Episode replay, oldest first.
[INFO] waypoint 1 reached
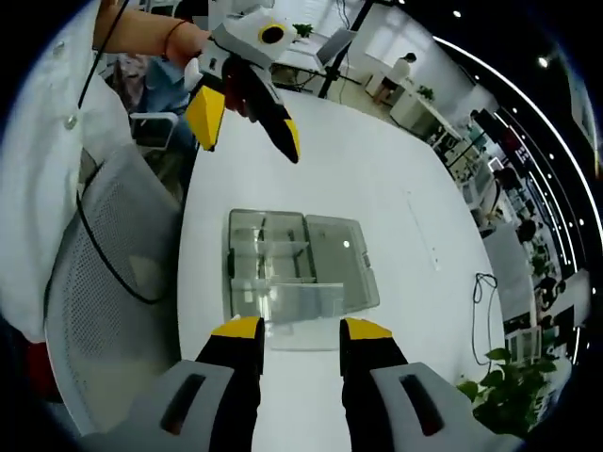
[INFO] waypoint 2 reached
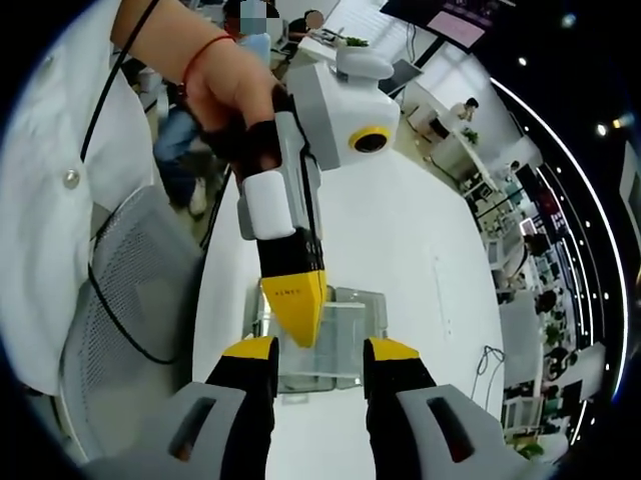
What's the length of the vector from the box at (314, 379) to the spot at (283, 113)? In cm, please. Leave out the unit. 31.6
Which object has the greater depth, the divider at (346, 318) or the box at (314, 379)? divider
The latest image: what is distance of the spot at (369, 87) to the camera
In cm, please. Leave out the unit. 9.9
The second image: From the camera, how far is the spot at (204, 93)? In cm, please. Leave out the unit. 10.3
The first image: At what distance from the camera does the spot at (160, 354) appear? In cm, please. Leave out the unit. 16.7
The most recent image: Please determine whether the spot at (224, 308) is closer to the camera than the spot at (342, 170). Yes.
